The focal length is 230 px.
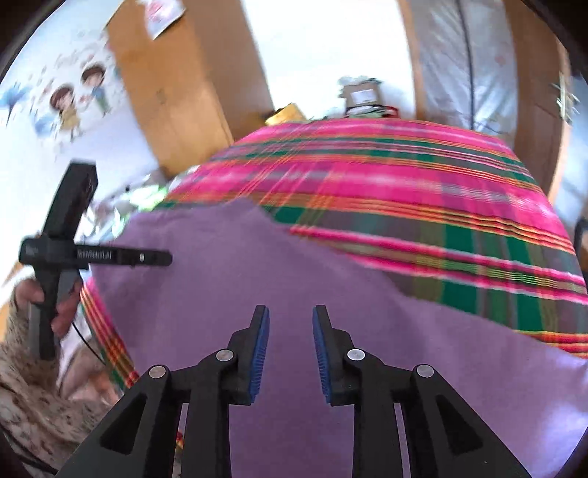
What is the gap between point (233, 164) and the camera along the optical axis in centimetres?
47.5

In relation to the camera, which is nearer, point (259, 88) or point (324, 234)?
point (324, 234)

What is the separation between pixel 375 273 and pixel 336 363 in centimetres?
11.7

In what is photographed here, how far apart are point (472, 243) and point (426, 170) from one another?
0.533 feet

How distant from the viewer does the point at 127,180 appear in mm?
1286

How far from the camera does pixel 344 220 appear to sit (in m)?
0.251

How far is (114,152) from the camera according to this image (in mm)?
1122

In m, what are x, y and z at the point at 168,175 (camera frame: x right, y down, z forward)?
(-0.995, -0.611, 1.537)

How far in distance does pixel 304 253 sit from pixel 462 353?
156 millimetres

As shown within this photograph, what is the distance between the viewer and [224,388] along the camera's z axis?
0.064 m

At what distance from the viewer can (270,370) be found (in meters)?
0.142

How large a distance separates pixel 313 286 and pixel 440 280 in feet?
0.369

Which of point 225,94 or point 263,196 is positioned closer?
point 263,196

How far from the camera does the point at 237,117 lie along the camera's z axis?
3.637ft

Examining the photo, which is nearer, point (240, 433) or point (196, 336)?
point (240, 433)

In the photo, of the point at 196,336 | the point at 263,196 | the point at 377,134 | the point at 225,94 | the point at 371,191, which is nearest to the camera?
the point at 196,336

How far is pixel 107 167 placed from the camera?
110.8cm

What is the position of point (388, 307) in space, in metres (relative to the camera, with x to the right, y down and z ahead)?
(0.068, 0.039, 0.150)

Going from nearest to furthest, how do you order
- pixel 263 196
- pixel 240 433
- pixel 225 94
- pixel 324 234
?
pixel 240 433
pixel 324 234
pixel 263 196
pixel 225 94

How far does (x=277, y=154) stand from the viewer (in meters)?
0.453

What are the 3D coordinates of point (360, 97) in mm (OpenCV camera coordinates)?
(377, -873, 1016)

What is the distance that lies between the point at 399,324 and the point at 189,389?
13.2 cm

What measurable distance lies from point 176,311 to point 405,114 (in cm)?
148.5
